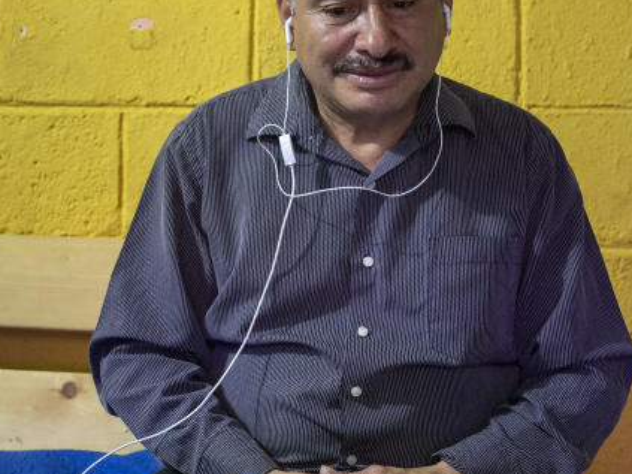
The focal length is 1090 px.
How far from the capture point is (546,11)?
7.86 feet

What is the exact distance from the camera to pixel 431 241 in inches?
69.4

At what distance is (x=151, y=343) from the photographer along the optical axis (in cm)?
176

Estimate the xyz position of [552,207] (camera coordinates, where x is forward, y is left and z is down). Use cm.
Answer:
(183, -40, -5)

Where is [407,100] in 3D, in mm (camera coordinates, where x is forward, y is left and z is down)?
(1778, -148, -221)

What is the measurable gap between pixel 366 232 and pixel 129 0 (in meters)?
0.99

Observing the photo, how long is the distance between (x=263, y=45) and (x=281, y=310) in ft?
2.87

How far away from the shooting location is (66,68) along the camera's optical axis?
2472 millimetres

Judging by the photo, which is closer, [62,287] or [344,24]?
[344,24]

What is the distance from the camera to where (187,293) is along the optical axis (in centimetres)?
180

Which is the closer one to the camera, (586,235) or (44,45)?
(586,235)

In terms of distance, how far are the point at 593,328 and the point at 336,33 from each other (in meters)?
0.64

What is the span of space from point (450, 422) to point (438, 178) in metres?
0.40

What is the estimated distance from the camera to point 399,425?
5.59 ft

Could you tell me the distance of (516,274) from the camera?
180 cm

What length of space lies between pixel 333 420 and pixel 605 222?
975 millimetres

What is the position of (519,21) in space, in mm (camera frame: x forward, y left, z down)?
(2400, -446, -472)

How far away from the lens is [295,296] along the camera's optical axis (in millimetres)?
1748

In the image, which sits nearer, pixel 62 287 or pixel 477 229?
pixel 477 229

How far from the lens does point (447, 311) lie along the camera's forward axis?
1733 mm

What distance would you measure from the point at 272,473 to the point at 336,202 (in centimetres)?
46
